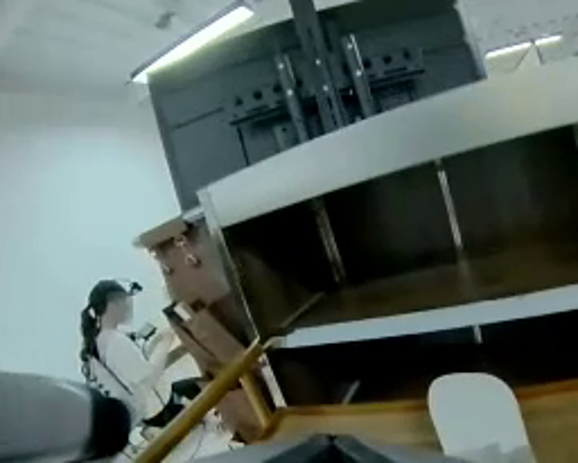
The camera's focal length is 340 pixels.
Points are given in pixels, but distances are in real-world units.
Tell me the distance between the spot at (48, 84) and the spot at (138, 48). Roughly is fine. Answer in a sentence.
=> I get 0.9 m.
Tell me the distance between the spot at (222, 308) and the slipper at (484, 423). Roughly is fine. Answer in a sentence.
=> I get 0.5 m.
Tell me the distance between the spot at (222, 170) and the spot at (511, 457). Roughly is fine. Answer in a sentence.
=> I get 1.1 m.
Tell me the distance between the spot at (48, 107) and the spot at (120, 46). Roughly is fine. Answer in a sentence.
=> I get 0.8 m.
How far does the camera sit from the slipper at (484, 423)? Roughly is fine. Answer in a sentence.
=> It's 0.3 m away.
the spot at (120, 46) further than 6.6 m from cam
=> no
